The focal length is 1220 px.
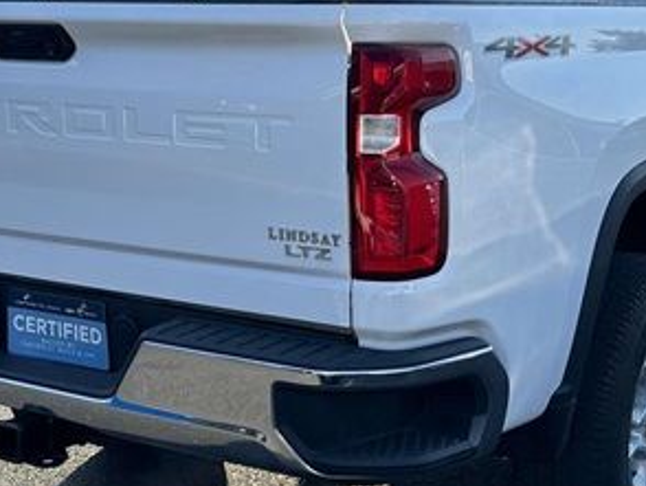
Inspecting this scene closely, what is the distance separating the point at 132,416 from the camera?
281 cm

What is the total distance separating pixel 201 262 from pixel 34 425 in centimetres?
80

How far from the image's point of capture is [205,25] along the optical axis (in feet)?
8.68

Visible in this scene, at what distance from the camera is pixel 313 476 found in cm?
262

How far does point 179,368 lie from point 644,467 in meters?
1.47

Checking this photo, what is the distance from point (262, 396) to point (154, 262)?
472 millimetres

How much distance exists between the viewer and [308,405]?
2552 millimetres

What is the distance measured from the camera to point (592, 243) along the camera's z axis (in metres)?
2.94

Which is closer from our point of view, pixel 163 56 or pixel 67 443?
pixel 163 56

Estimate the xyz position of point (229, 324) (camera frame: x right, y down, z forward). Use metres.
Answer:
(-0.21, 0.18, 2.75)

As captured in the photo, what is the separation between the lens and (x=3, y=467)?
440cm

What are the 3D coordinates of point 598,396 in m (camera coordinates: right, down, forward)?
(0.71, 0.40, 3.11)

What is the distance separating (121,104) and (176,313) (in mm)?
497

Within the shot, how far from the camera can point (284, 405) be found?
2561mm

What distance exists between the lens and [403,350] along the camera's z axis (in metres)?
2.54

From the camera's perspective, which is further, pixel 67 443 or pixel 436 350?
pixel 67 443

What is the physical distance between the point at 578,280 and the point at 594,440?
469mm

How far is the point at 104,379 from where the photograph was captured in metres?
2.98

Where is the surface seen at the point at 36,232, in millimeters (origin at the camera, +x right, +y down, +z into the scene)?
(-711, -27, 3086)

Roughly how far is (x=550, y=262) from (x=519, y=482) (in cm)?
74

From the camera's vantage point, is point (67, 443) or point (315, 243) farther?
point (67, 443)
